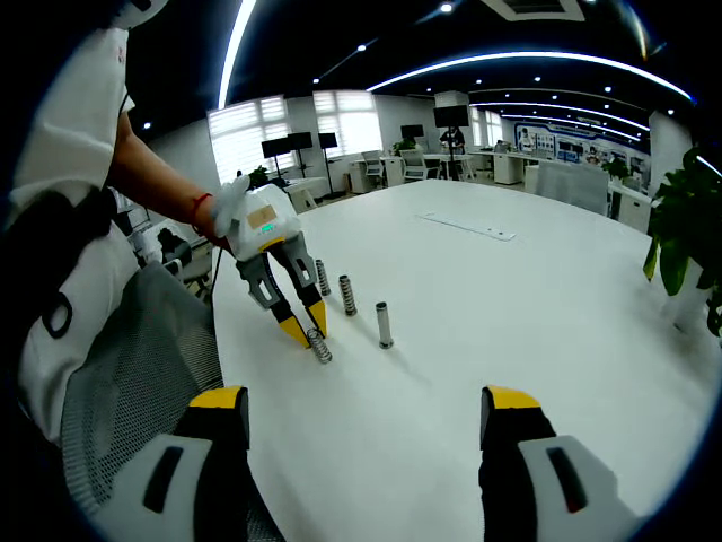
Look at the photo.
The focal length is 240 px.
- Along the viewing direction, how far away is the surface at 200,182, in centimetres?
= 338.0
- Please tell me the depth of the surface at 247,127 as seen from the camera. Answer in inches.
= 137.1
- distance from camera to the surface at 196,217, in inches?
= 9.5
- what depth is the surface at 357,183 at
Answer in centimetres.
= 471.9
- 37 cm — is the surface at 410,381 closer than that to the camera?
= yes
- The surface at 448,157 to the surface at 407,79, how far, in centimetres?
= 268.6
